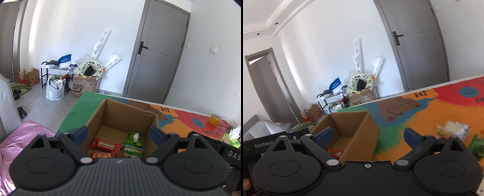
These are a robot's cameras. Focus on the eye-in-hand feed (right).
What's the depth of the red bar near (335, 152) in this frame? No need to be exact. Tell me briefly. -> From where the picture was taken, the red bar near (335, 152) is about 0.30 m away.
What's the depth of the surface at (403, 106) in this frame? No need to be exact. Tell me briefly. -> From where the picture was taken, the surface at (403, 106) is about 0.44 m away.
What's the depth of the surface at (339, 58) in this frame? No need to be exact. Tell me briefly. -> From where the picture was taken, the surface at (339, 58) is about 1.94 m away.
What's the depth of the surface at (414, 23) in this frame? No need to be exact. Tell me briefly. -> From where the picture was taken, the surface at (414, 23) is about 1.42 m away.
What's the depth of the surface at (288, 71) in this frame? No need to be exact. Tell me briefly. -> From where the picture was taken, the surface at (288, 71) is about 2.32 m away.
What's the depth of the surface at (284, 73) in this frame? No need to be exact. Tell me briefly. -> From where the picture was taken, the surface at (284, 73) is about 2.26 m away.
